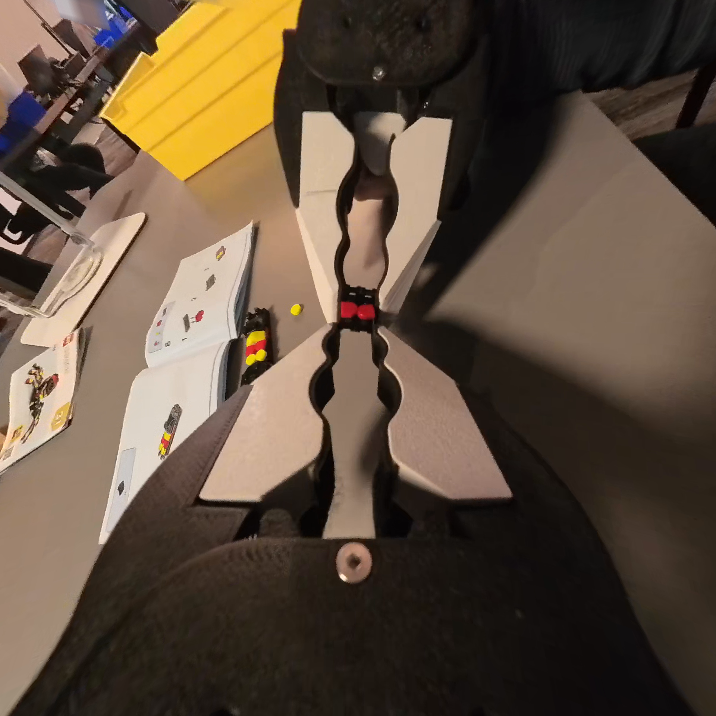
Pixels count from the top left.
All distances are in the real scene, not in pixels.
need distance point (531, 217) to point (426, 409) -> Around 15.1 centimetres.
depth of point (694, 116) -> Around 63.2 centimetres.
Does the camera see point (647, 588) from a shorter distance than point (531, 217)? -> Yes.
Depth of point (502, 181) minus depth of point (388, 50)? -> Around 6.8 centimetres.
Tell me the distance from the viewpoint to point (618, 97). -> Around 100.8 centimetres.
How far is point (426, 409) from where the picture was taken? -> Around 8.6 centimetres.
Based on this photo, what's the distance between point (647, 588) and point (388, 50)? -> Around 21.9 centimetres.
